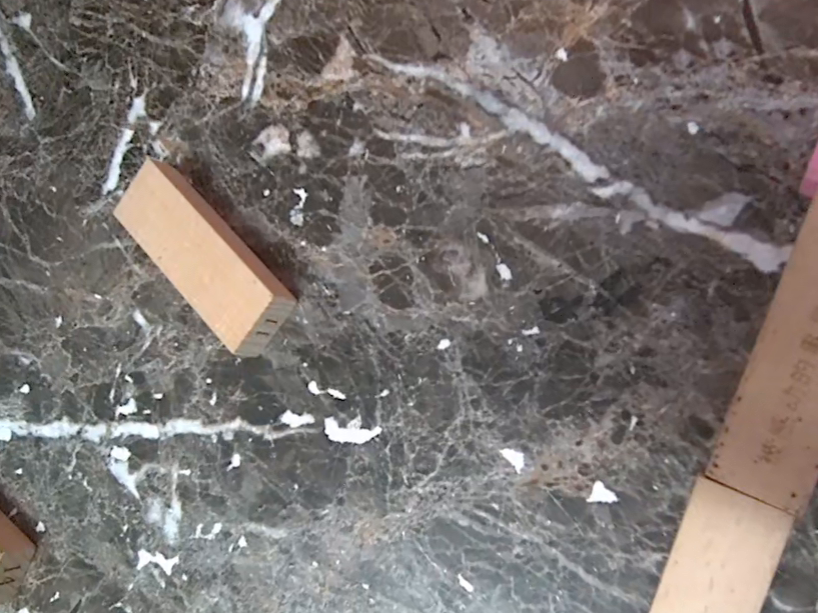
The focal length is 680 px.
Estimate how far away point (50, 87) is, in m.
0.284
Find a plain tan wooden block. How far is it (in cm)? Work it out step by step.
Pixel: (163, 213)
Edge pixels: (132, 182), (273, 335)
Span in the image = sqrt((273 - 132)^2 + (335 - 182)^2) = 208 px
Physical span ≈ 7.7 cm
Distance from the camera = focal length * physical span / span in the image = 680 * 7.7 / 208 = 25.2 cm
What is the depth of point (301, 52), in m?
0.242
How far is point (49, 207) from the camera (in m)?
0.282
